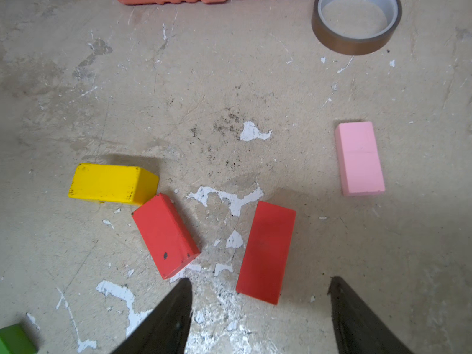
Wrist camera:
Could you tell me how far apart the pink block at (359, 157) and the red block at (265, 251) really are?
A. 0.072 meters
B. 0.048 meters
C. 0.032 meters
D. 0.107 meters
D
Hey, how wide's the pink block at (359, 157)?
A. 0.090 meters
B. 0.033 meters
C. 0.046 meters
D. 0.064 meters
B
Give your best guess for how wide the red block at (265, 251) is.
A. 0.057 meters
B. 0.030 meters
B
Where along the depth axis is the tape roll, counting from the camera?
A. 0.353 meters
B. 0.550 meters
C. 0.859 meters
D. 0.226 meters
D
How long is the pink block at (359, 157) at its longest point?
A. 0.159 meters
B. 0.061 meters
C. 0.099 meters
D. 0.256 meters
B
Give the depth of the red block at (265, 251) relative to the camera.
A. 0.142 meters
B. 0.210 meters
A
